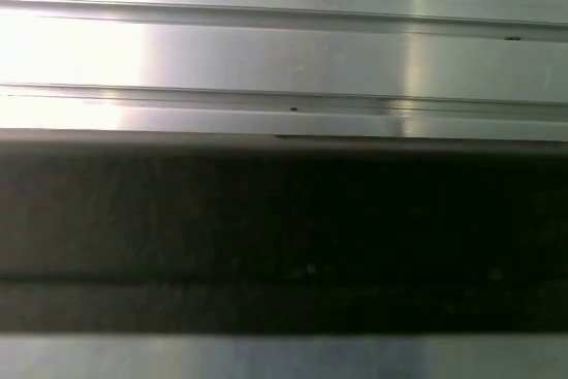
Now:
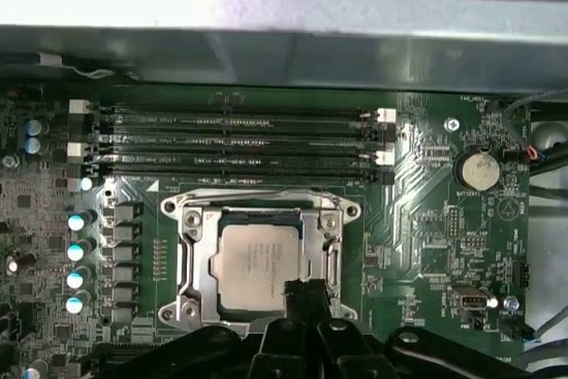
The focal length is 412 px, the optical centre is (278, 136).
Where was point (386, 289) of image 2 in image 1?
out of view
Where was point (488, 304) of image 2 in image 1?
out of view
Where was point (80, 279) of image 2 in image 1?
out of view
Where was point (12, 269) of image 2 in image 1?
out of view
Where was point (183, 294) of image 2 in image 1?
out of view
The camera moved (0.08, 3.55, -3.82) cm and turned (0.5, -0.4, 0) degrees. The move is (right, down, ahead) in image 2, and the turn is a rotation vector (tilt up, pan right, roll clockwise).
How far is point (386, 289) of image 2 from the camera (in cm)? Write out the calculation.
Match in image 1: out of view, so can't triangulate
Estimated depth ≈ 21.5 cm
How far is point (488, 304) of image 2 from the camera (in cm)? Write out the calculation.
Match in image 1: out of view, so can't triangulate
Estimated depth ≈ 20.3 cm
